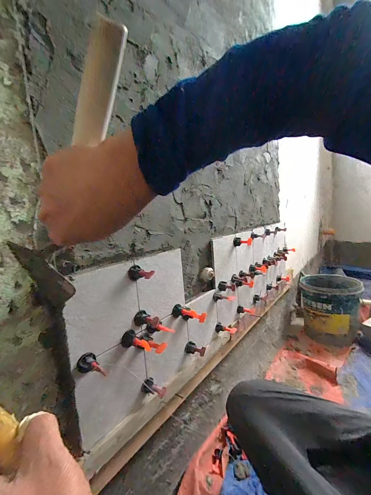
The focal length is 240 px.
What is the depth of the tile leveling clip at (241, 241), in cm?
81.1
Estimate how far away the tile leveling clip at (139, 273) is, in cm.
45.9
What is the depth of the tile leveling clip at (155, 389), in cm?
49.2
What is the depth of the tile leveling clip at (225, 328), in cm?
72.8
